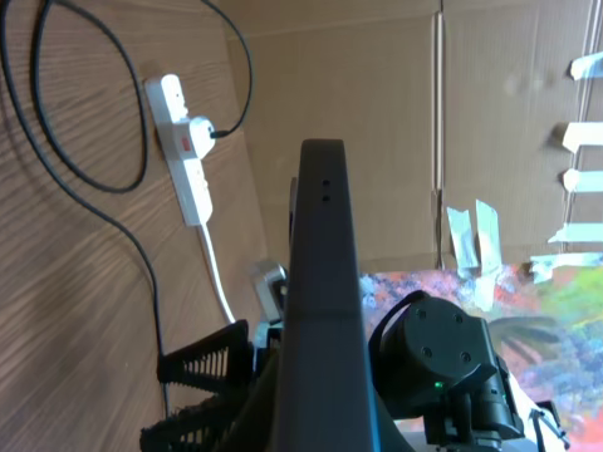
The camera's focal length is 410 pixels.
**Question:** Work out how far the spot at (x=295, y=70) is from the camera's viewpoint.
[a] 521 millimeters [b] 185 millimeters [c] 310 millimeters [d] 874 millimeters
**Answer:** d

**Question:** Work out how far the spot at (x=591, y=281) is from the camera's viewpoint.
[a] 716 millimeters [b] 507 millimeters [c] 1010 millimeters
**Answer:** c

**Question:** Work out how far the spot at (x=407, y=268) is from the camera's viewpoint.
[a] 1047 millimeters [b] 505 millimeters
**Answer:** a

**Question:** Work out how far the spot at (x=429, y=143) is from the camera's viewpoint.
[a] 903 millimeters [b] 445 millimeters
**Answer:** a

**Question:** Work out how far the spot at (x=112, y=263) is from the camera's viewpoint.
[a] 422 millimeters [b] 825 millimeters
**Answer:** a

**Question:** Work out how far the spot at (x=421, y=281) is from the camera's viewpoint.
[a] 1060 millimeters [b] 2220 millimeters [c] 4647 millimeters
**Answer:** a

